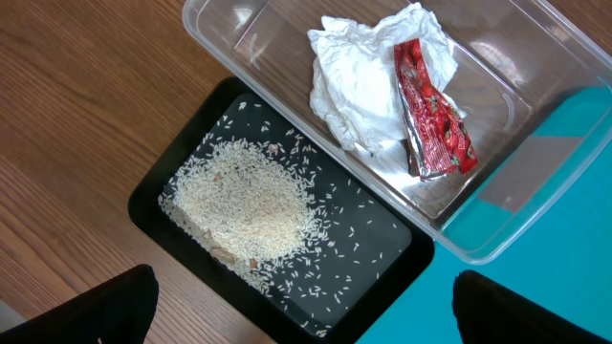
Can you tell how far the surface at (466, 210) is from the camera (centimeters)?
32.1 cm.
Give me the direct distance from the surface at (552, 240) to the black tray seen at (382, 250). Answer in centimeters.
18.3 cm.
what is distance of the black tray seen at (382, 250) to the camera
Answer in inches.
13.5 in.
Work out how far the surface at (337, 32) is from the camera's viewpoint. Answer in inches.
12.5 in.
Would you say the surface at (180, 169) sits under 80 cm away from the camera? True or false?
True.
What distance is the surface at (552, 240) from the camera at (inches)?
13.1 in.
